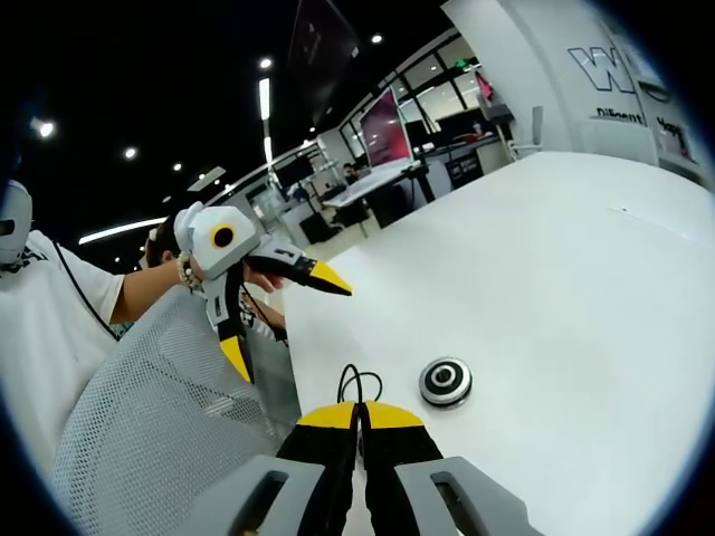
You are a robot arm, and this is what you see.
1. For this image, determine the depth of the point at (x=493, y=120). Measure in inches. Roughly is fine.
About 59 in
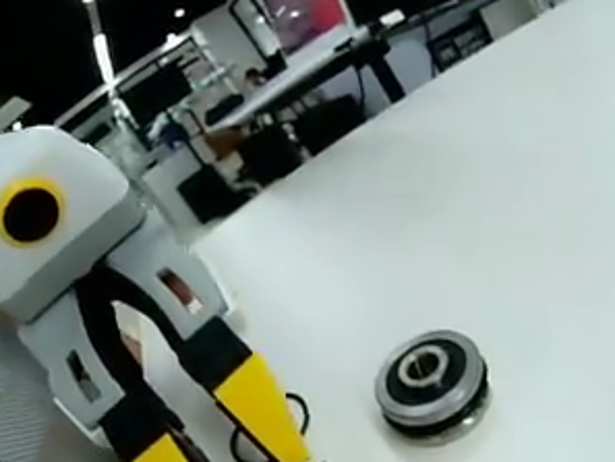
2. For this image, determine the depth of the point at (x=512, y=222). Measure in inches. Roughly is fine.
About 9 in
